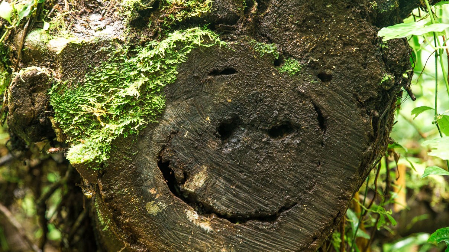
Operator: Let me know the depth of the mouth-shaped crack.
Robot: 17.2 inches or so.
